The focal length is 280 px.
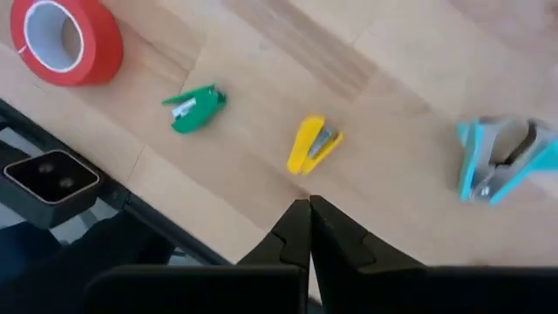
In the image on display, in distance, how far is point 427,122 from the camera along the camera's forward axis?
0.177 meters

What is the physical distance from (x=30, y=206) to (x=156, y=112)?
0.102 meters

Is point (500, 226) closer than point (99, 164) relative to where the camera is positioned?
Yes

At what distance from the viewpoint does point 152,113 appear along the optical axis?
0.702 ft

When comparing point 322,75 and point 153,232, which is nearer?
point 322,75

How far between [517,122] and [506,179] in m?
0.035

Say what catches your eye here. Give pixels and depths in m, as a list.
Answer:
- red tape roll (64, 39): 0.199 m
- yellow mini stapler (315, 143): 0.178 m
- green mini stapler (195, 108): 0.187 m
- teal staple remover (504, 159): 0.172 m

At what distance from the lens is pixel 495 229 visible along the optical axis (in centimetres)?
18.8

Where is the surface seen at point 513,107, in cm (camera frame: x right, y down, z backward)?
(14.0, -3.0, -16.5)

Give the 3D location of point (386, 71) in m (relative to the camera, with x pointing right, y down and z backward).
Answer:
(0.067, -0.054, -0.173)

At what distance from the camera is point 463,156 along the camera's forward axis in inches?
6.98

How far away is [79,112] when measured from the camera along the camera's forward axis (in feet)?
0.738

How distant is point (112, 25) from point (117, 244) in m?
0.181

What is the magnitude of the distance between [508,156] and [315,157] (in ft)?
0.373

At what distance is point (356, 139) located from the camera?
189mm

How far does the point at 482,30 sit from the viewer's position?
0.157 m

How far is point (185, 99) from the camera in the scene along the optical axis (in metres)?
0.191

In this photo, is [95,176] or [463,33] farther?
[95,176]
